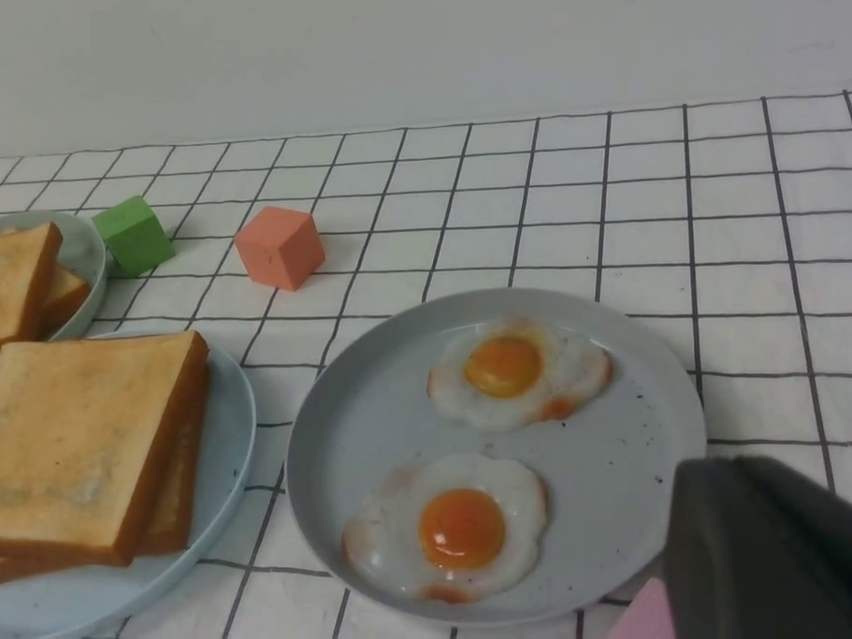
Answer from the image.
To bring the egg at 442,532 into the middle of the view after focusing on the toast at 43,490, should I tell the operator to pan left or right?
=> right
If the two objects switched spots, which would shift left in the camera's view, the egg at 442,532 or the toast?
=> the egg
